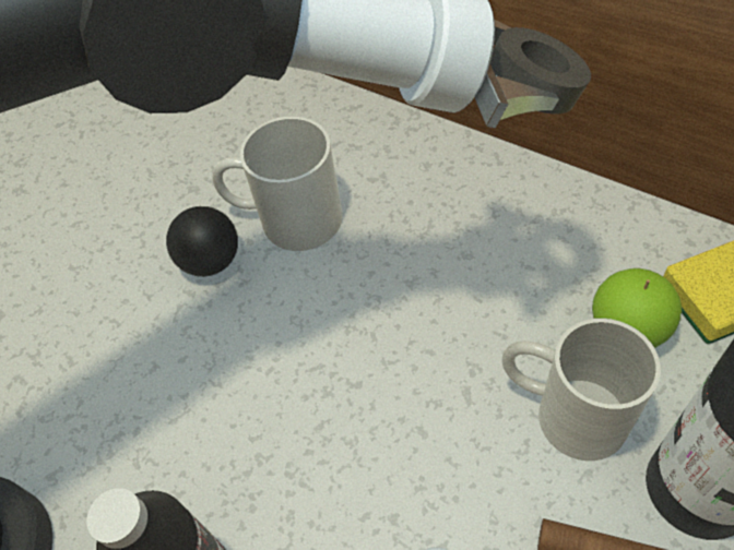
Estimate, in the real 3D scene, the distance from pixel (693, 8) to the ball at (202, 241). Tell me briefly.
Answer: Best guess: 51.4 cm.
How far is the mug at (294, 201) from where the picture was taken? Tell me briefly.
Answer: Depth: 62.8 cm.
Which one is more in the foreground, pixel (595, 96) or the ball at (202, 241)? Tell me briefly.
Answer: Going with the ball at (202, 241).
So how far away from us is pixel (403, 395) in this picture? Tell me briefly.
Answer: Approximately 59.3 cm.
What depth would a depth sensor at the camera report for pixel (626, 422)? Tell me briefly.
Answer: About 49.4 cm from the camera.
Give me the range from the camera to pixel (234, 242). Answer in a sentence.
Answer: Pixel (234, 242) sits about 65.3 cm away.
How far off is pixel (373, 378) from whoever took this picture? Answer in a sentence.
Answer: That's 60.5 cm.
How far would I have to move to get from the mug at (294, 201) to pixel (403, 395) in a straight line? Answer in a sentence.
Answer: That's roughly 19.5 cm.
